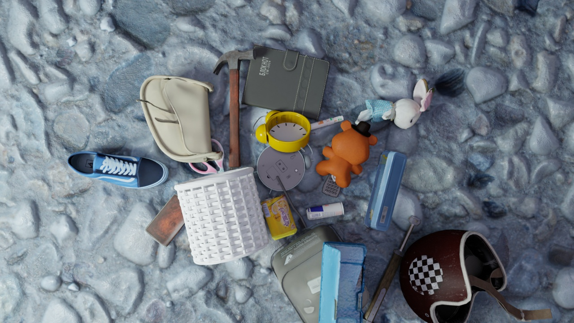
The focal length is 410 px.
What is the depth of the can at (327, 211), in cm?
106.3
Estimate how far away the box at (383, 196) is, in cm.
107.3
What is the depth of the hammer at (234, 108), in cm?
106.2
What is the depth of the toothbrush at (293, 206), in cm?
104.4
